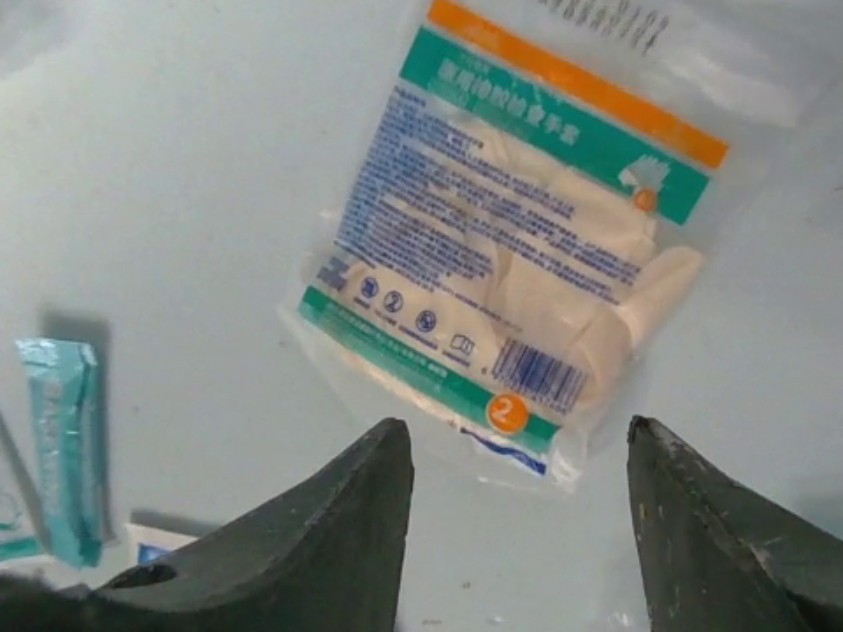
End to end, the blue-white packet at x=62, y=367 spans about 73 millimeters.
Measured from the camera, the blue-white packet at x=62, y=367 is 225 millimeters away.
